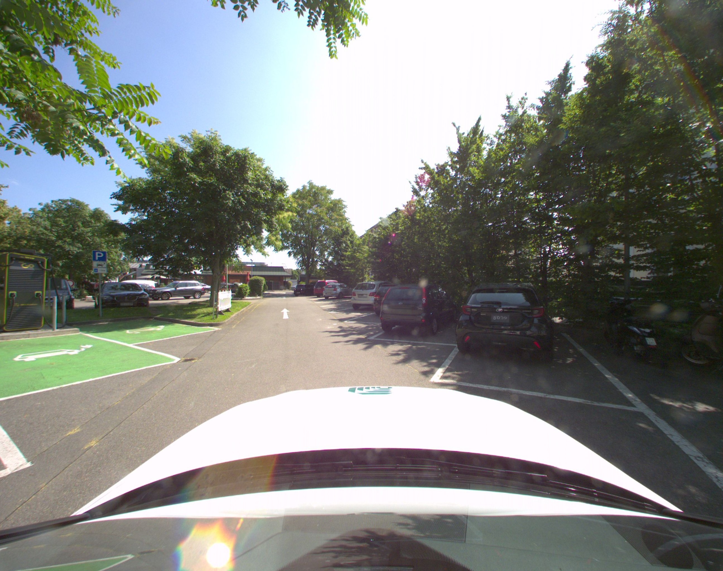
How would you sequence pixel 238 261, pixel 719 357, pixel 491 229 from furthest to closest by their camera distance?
1. pixel 238 261
2. pixel 491 229
3. pixel 719 357

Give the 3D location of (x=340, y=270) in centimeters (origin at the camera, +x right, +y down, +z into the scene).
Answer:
(-336, -173, 3477)

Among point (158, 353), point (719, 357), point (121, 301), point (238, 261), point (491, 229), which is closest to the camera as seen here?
point (719, 357)

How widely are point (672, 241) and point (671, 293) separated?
104cm

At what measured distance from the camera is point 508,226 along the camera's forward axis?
9.16 m

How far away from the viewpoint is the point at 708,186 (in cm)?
495

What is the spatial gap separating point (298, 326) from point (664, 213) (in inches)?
406

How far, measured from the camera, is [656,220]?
5952 mm

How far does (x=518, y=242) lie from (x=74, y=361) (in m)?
11.5

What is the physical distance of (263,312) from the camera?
48.7 ft

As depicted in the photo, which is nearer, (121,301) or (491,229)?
(491,229)

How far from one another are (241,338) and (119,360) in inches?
107

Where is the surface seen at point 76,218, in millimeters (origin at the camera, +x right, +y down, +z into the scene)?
(-23734, -5303, 22101)

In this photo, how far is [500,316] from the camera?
5.25 meters

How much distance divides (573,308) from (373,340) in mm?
5833

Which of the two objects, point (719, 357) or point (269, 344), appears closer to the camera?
point (719, 357)

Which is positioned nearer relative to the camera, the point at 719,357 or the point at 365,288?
the point at 719,357

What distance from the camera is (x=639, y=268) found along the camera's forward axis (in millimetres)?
5924

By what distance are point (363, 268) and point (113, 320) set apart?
17.8 metres

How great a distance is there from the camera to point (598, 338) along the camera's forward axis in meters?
6.80

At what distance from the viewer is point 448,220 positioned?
1081cm

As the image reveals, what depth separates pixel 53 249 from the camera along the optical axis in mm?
20692

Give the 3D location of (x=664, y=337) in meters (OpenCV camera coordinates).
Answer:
(6.49, 1.15, 5.91)
